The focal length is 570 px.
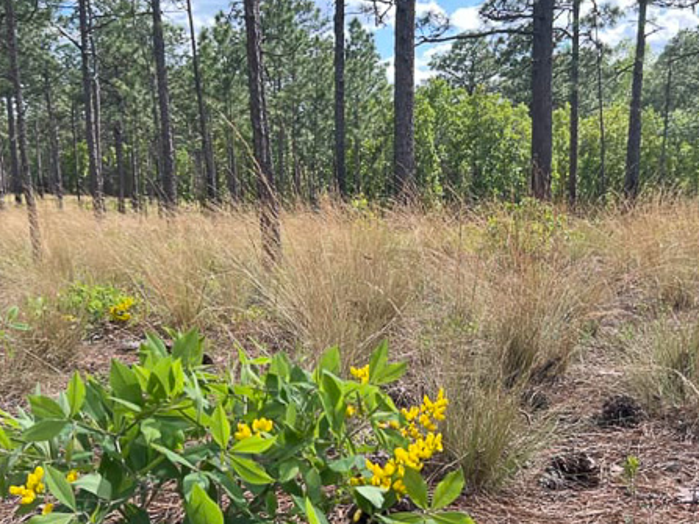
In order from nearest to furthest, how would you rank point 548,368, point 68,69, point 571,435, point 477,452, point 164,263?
1. point 477,452
2. point 571,435
3. point 548,368
4. point 164,263
5. point 68,69

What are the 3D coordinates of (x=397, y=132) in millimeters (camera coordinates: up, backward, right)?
(1502, -6864, 578)

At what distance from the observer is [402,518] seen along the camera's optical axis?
1.05 metres

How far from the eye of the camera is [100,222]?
6050 millimetres

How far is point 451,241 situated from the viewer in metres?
3.49

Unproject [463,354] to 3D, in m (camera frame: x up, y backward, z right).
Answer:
(-0.38, -2.31, 0.47)

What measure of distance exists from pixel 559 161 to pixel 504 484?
29653 mm

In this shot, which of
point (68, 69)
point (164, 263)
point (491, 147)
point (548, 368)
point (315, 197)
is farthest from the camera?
point (491, 147)

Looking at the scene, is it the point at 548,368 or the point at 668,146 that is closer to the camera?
the point at 548,368

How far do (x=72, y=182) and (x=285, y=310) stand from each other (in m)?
50.8

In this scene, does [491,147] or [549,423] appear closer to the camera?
[549,423]

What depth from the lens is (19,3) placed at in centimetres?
1307

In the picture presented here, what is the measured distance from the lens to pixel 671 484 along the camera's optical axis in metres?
1.65

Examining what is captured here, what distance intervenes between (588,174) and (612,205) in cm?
2991

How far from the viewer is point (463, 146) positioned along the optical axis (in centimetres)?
2656

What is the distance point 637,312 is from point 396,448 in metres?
2.87

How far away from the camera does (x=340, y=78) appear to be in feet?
44.2

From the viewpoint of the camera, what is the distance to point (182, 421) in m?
1.07

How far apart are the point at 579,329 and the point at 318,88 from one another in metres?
22.5

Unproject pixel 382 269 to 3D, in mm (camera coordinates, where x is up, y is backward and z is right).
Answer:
(-52, -3355, 196)

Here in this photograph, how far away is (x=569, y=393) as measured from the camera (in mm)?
2369

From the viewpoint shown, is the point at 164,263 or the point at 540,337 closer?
the point at 540,337

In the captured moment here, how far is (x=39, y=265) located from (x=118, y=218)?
249 cm
